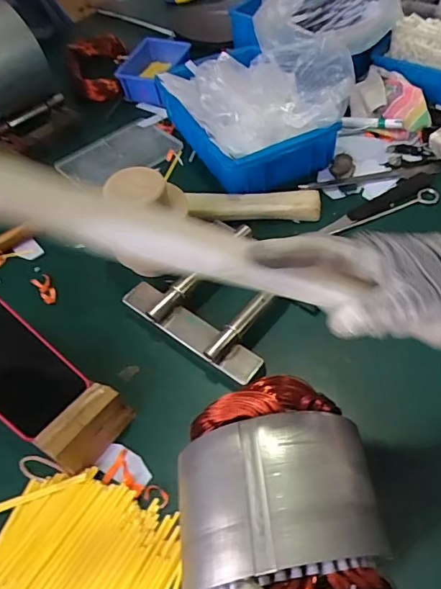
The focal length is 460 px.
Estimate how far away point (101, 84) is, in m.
0.864
